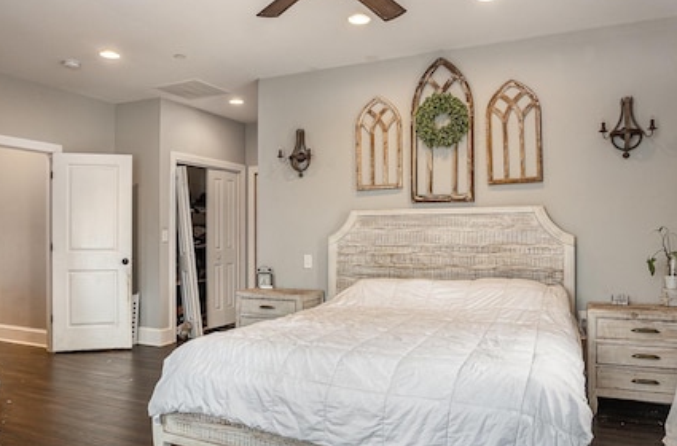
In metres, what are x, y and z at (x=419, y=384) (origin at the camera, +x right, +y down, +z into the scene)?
(0.33, 0.65, 2.13)

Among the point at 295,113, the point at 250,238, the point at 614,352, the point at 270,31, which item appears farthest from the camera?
the point at 250,238

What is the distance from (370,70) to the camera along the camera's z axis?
4.75 metres

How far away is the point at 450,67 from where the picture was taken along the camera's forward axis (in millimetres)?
4398

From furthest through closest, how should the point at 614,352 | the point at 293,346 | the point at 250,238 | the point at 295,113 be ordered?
the point at 250,238
the point at 295,113
the point at 614,352
the point at 293,346

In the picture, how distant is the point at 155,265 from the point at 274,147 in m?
1.94

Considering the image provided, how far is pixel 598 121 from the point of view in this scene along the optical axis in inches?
157

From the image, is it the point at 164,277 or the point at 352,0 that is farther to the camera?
the point at 164,277

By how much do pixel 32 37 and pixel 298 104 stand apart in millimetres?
2164

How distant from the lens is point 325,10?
3.66 metres

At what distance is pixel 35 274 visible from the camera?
6061 millimetres

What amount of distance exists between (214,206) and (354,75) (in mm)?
2792

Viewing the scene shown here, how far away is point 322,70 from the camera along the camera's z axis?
496 cm

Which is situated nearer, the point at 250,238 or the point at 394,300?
the point at 394,300

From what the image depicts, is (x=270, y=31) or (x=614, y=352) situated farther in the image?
(x=270, y=31)

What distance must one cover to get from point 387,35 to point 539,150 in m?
1.45

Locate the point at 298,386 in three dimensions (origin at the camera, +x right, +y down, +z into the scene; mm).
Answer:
(-171, 709, 2323)

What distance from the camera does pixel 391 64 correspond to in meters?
4.66

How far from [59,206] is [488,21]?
4.43m

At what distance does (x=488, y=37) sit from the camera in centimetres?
417

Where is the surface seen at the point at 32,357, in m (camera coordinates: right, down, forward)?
(-2.95, 1.30, 5.24)

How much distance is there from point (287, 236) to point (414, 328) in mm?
2376

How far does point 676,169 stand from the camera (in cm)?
376
